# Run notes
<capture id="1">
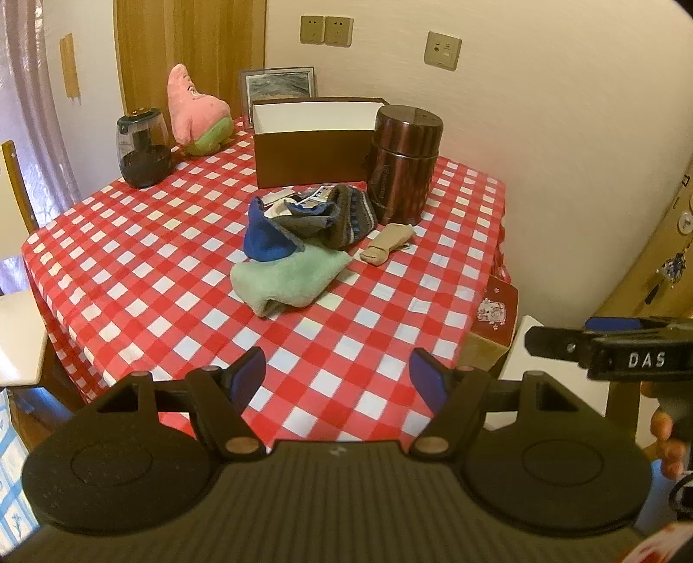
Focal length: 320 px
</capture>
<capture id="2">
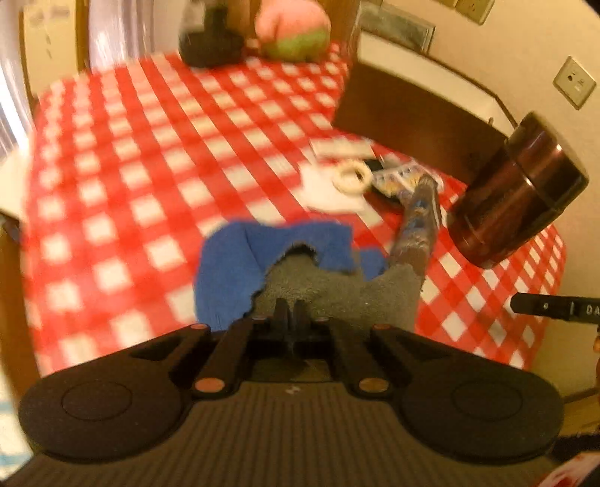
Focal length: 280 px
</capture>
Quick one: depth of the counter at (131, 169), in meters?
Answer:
approx. 0.274 m
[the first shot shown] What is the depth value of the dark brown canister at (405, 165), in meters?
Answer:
approx. 0.468 m
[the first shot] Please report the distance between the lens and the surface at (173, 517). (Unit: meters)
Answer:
approx. 0.037 m
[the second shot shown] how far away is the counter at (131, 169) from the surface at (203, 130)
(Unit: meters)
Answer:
approx. 0.107 m
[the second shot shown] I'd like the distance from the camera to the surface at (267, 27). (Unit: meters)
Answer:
approx. 0.390 m
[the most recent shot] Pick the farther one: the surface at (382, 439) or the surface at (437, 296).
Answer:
the surface at (437, 296)
